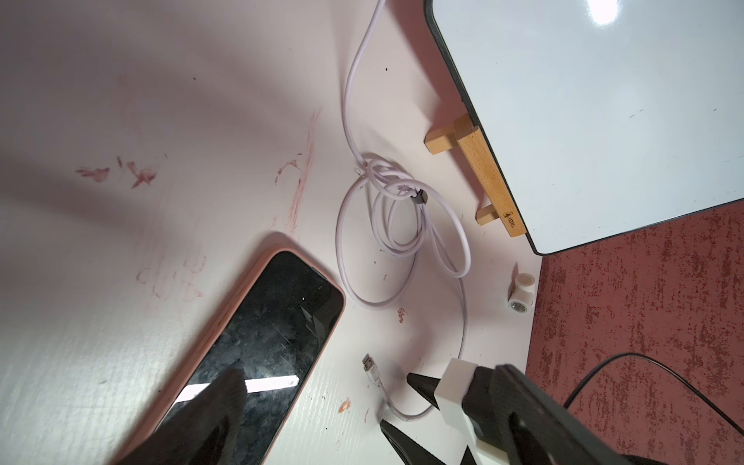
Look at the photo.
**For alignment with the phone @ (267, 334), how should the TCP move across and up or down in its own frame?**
Move 6.2 centimetres to the left and 3.7 centimetres down.

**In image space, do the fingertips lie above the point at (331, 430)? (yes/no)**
Yes.

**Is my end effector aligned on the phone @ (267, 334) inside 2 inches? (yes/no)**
no

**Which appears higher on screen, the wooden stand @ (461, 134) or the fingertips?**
In the 2D image, the wooden stand @ (461, 134) appears higher than the fingertips.

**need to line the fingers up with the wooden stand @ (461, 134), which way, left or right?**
Confirmed: right.

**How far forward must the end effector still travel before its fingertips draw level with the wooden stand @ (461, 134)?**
Still 18.5 centimetres.

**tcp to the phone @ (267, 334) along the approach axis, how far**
Roughly 5.3 centimetres.

